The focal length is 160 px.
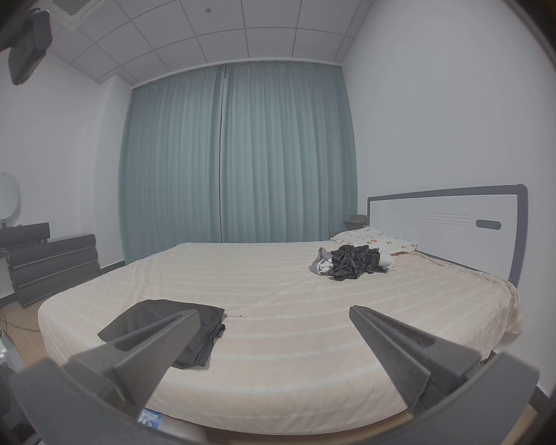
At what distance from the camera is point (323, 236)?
6.624 feet

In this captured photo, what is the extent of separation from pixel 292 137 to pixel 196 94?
58.41 inches

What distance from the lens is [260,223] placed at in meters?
1.943

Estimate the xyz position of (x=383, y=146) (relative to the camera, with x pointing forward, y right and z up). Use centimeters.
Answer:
(139.0, 104.6, 75.1)

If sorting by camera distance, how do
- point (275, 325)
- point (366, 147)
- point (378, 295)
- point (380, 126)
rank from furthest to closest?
point (366, 147), point (380, 126), point (378, 295), point (275, 325)

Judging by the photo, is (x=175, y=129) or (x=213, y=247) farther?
(x=175, y=129)

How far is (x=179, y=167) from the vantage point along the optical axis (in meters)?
1.838

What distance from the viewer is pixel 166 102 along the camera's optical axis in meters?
1.750

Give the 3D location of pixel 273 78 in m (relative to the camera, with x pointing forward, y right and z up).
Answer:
(1.822, -0.037, 1.959)

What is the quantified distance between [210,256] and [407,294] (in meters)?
1.178

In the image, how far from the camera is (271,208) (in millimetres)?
1939

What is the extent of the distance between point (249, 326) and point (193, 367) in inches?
7.48

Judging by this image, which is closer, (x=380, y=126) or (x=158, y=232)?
(x=380, y=126)

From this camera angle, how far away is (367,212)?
176.3 cm

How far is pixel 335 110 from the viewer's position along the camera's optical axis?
6.191ft

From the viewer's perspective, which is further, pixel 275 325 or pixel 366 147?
pixel 366 147

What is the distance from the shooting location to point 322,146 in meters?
1.916

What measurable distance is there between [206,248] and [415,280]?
148.7 centimetres

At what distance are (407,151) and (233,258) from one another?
5.282 feet

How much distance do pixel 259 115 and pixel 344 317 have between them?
2193mm

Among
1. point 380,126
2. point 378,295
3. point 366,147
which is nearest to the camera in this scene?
point 378,295

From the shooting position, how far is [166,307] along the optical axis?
16.69 inches

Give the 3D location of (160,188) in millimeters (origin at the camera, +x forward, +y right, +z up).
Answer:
(1842, -1548, 459)
